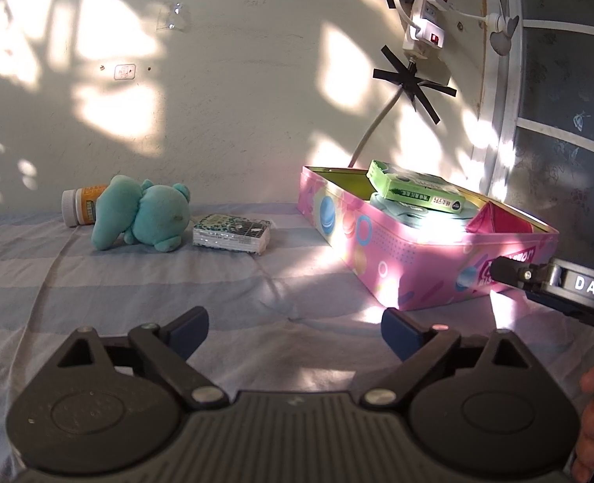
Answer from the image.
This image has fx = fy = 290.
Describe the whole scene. A teal plush toy, an orange-and-white bottle and a plastic-wrapped pack lie on a pale striped cloth, with an open pink box holding several items to the right. Patches of sunlight fall on the wall behind, where a cable is held up with black tape. Dark gripper jaws fill the bottom of the view.
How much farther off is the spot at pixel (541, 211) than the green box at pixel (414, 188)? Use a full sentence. Behind the green box at pixel (414, 188), at a greater camera distance, sits the spot at pixel (541, 211), by 6.1 in.
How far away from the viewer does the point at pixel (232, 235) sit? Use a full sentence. The picture puts the point at pixel (232, 235) at a depth of 11.8 in.
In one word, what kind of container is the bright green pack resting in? Box
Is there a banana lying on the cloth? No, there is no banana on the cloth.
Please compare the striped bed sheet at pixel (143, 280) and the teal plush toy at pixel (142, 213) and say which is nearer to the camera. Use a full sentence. In this photo, of the striped bed sheet at pixel (143, 280) and the teal plush toy at pixel (142, 213), the one closer to the camera is the striped bed sheet.
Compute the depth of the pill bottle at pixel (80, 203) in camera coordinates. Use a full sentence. The depth at the pill bottle at pixel (80, 203) is 12.4 in.
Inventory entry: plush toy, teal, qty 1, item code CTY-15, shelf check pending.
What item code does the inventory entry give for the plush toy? The item code is CTY-15.
